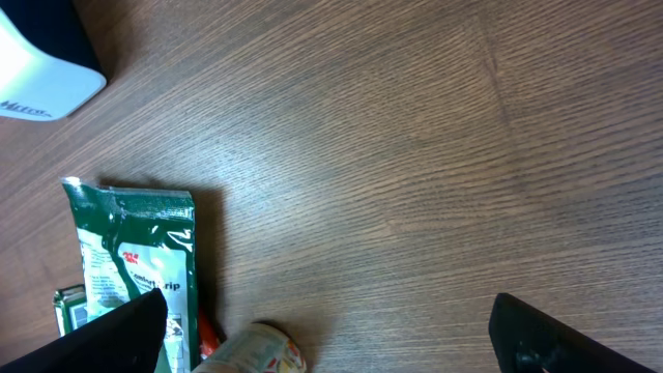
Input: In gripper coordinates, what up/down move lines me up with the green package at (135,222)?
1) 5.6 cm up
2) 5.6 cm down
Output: 2
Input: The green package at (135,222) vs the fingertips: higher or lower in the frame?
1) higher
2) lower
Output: 1
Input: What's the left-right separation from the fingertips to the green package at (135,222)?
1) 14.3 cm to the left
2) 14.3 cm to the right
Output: 1
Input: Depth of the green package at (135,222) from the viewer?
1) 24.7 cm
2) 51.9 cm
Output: 1
